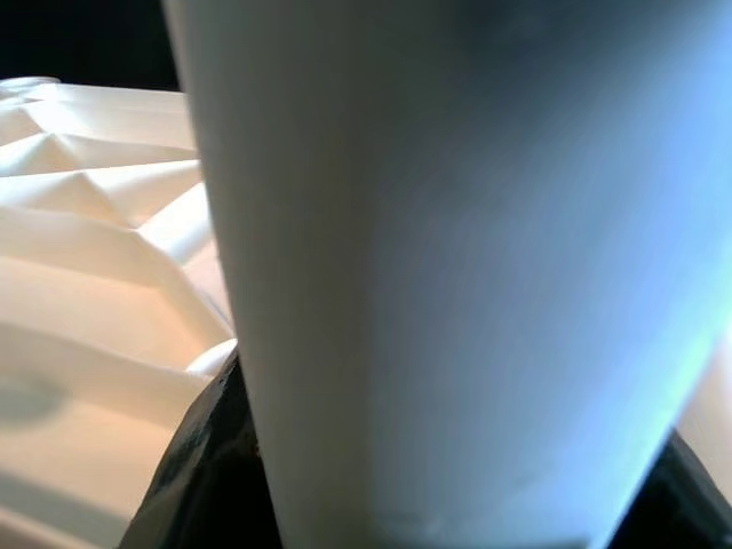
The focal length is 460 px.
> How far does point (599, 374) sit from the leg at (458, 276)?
0.9 in
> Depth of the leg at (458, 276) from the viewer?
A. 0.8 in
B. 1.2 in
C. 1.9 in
C. 1.9 in
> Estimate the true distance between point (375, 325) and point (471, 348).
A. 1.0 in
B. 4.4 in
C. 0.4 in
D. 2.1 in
C. 0.4 in
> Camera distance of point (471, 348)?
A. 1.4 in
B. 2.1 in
B. 2.1 in
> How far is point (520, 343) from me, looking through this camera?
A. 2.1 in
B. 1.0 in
A. 2.1 in
